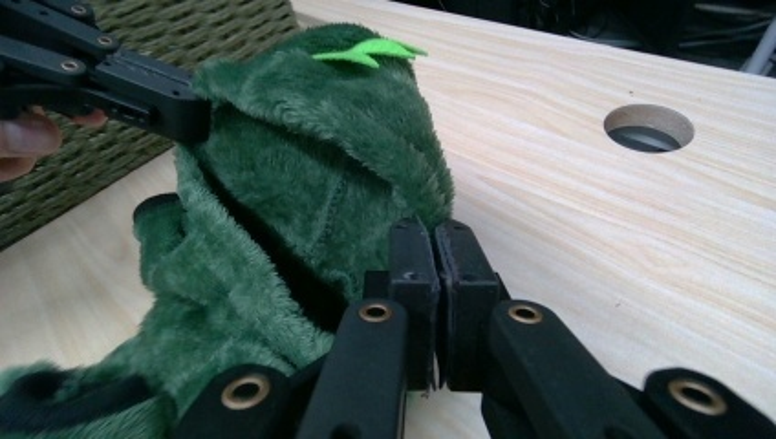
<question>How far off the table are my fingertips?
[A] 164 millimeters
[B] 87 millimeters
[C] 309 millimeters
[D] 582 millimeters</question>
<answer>[B] 87 millimeters</answer>
